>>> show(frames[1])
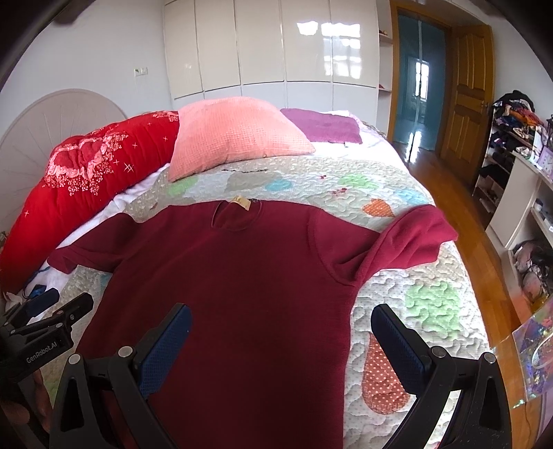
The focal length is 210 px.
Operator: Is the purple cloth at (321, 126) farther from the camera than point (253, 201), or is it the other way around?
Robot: The purple cloth at (321, 126) is further away.
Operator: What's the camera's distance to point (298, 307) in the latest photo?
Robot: 0.227m.
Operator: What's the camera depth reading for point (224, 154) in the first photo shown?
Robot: Somewhere near 0.517m.
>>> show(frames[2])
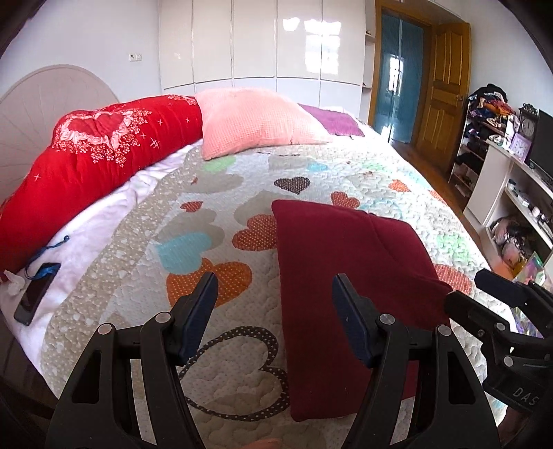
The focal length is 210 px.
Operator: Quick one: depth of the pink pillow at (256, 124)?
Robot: That's 0.545m.
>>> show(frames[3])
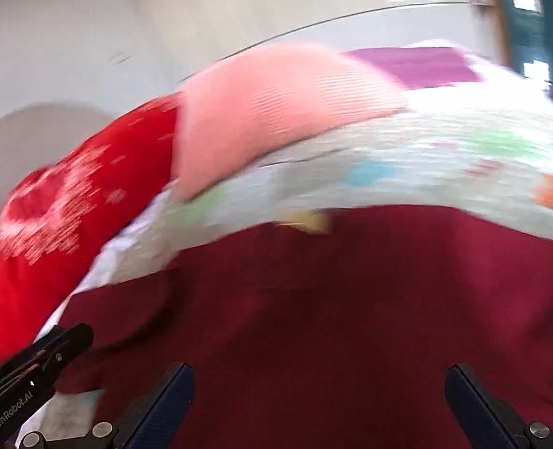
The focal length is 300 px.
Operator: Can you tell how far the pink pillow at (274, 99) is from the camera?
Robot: It's 0.421m away.
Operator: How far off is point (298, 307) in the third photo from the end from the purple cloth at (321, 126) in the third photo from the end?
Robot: They're about 0.732m apart.
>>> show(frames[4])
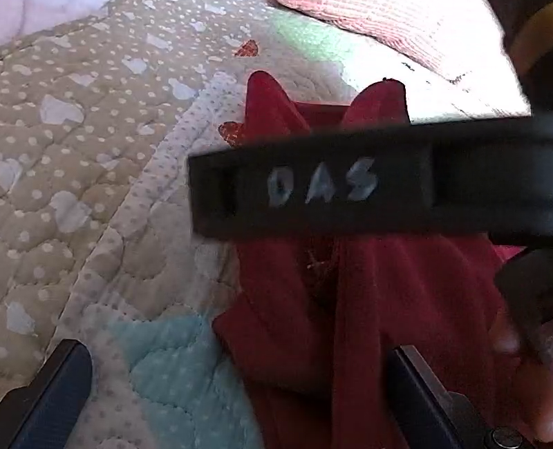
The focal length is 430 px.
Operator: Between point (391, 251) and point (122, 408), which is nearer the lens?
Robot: I'd say point (122, 408).
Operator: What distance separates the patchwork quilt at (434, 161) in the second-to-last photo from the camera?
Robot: Maybe 0.284m.
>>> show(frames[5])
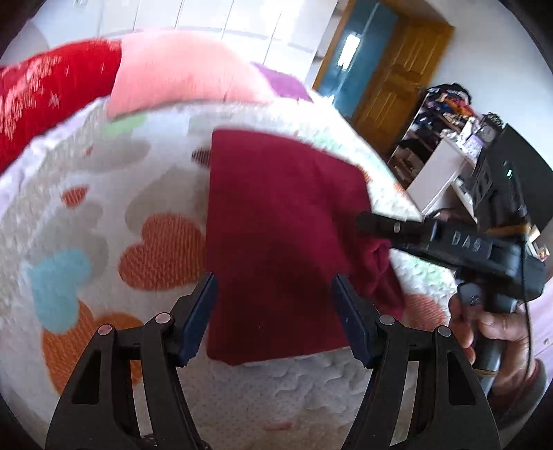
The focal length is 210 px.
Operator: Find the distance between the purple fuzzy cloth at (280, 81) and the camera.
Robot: It's roughly 0.655m from the lens.
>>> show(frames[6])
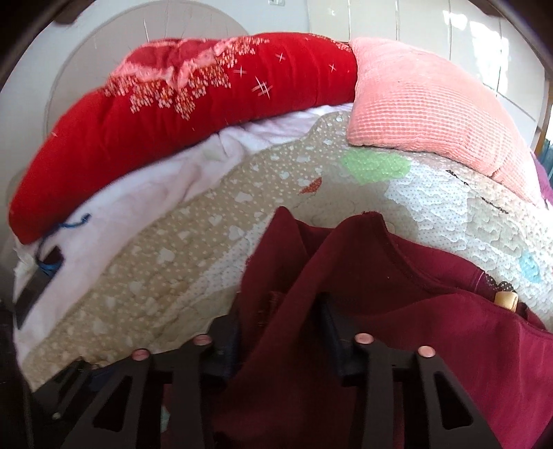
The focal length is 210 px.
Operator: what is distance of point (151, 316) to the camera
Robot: About 0.123m.
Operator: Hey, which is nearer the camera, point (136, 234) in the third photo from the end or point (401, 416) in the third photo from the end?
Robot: Point (401, 416) in the third photo from the end, it seems.
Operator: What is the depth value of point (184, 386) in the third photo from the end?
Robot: The camera is 0.108m from point (184, 386) in the third photo from the end.
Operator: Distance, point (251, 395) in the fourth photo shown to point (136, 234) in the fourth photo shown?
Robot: Best guess: 0.062m.
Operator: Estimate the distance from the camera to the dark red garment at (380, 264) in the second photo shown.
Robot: Roughly 0.199m.
